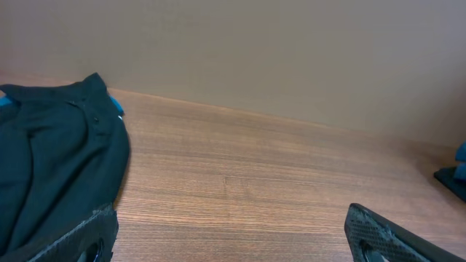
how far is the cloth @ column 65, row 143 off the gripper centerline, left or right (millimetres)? It comes to 232 millimeters to the left.
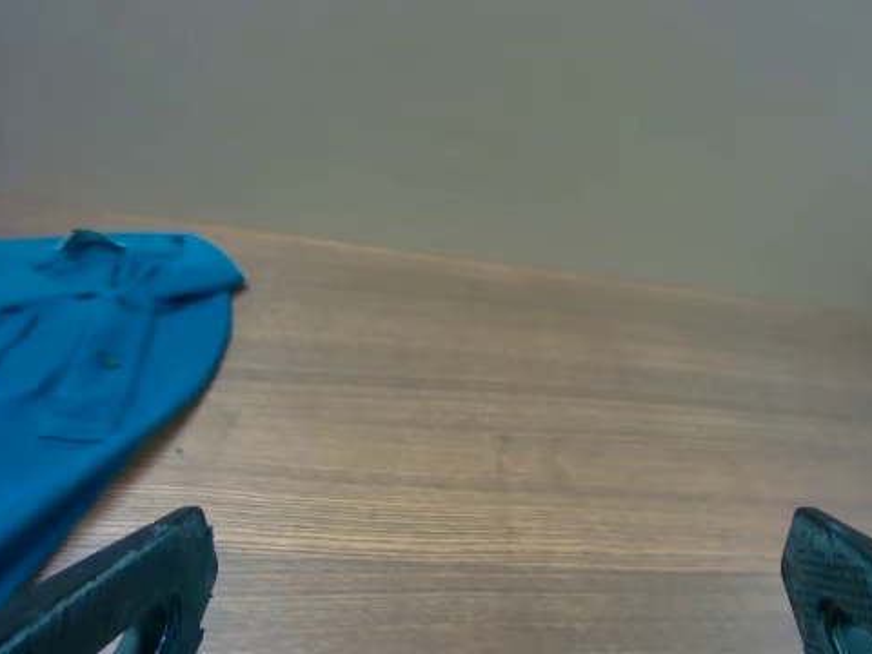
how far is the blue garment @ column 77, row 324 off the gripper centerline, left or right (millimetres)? It comes to 268 millimeters to the left.
